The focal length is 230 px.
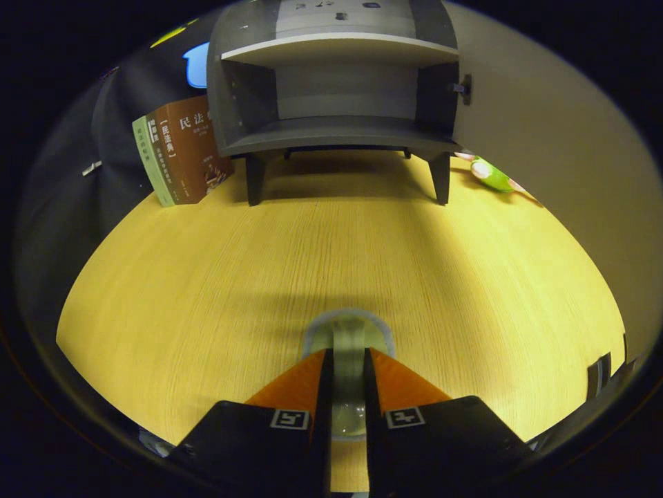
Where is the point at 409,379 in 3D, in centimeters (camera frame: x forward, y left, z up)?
(9.4, -3.9, -7.8)

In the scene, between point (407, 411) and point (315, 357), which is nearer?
point (407, 411)

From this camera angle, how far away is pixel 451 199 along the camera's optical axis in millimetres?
364

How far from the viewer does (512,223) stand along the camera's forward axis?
0.309 meters

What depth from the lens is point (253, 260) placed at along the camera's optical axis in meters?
0.275

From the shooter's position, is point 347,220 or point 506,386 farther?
point 347,220

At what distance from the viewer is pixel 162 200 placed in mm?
404

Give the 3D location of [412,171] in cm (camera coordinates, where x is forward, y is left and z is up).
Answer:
(45.0, -17.5, 19.9)

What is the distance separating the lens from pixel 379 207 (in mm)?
345

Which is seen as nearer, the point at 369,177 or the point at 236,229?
the point at 236,229

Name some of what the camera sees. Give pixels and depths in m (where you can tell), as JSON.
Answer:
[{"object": "green toy", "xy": [492, 174], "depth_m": 0.358}, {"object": "green book", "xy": [186, 149], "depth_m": 0.342}, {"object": "grey cabinet", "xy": [335, 90], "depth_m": 0.432}, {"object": "yellow wooden table", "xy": [190, 277], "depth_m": 0.260}, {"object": "pale shelf", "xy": [342, 47]}]

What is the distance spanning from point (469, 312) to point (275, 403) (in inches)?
8.28

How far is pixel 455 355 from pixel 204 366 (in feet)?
0.808

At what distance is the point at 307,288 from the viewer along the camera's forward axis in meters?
0.238

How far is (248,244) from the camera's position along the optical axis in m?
0.298

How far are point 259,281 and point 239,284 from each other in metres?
0.024

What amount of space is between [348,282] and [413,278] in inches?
2.88

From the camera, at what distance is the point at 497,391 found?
0.126m
